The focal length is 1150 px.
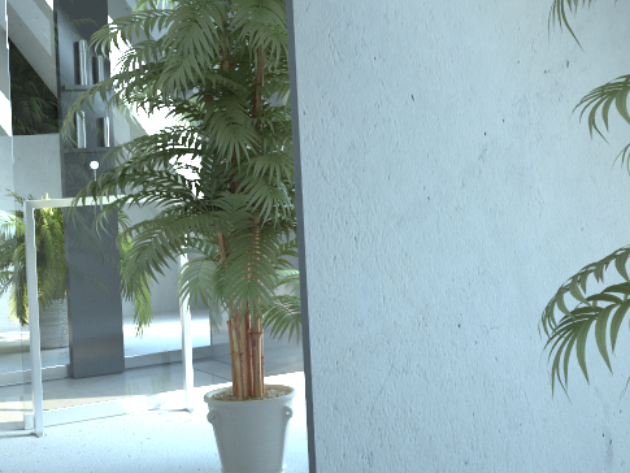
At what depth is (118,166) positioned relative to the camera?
221 cm

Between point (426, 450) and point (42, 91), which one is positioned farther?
point (426, 450)

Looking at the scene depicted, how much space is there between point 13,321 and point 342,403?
718 millimetres

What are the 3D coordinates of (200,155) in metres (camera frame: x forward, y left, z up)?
(2.29, 0.23, 0.16)

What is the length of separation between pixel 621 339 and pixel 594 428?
0.74ft

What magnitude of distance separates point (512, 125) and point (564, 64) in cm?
22

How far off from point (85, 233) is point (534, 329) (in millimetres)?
1103

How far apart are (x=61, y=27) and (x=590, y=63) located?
1308mm

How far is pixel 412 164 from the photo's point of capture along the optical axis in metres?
2.52

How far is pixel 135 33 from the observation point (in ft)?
7.27

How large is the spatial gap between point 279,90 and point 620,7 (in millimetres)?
976

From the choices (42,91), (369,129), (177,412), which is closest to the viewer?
(42,91)

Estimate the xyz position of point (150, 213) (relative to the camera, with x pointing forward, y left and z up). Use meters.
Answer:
(2.25, 0.32, 0.05)

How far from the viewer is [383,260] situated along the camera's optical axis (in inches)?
98.2

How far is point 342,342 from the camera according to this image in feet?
8.04

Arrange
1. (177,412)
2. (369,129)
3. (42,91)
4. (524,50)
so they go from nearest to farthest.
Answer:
1. (42,91)
2. (177,412)
3. (369,129)
4. (524,50)

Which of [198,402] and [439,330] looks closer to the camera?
[198,402]

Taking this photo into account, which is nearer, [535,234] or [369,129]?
[369,129]

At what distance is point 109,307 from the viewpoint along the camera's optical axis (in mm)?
2212

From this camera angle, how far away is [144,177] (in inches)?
88.1

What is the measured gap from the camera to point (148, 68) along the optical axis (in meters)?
2.23

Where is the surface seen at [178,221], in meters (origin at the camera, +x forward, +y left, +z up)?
(2.28, 0.27, 0.03)

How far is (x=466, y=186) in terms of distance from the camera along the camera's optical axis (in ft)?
8.53
